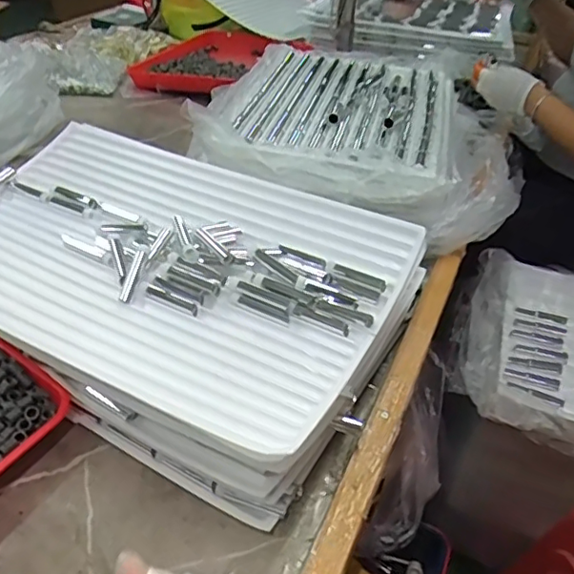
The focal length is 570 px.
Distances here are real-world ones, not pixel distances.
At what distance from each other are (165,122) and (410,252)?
70.9cm

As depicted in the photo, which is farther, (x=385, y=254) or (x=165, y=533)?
(x=385, y=254)

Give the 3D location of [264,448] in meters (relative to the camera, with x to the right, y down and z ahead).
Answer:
(-0.016, 0.113, 0.396)

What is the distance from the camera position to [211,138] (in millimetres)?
744

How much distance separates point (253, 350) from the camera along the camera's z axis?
497 millimetres

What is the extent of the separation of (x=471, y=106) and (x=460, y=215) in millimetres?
499

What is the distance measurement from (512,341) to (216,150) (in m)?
0.544

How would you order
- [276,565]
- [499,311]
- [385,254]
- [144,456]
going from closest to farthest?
1. [276,565]
2. [144,456]
3. [385,254]
4. [499,311]

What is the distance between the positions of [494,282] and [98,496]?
0.734 meters

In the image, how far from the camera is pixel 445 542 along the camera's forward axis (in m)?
1.070

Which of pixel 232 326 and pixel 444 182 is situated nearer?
pixel 232 326

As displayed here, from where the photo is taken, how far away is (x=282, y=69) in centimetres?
98.7

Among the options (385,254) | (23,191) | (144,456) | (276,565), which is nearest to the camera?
(276,565)

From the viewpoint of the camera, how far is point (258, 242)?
2.024 feet

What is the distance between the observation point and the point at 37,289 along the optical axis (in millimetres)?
536

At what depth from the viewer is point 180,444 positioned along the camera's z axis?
0.477m

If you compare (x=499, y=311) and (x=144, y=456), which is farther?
(x=499, y=311)

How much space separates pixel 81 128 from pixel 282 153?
0.277 metres

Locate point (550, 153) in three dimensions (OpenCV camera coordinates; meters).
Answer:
(0.499, -0.252, 1.071)

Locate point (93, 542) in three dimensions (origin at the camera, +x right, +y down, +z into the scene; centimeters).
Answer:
(-15.4, 20.4, 45.2)

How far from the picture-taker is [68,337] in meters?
0.482

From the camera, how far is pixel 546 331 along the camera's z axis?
0.906m

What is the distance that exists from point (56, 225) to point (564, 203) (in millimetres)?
909
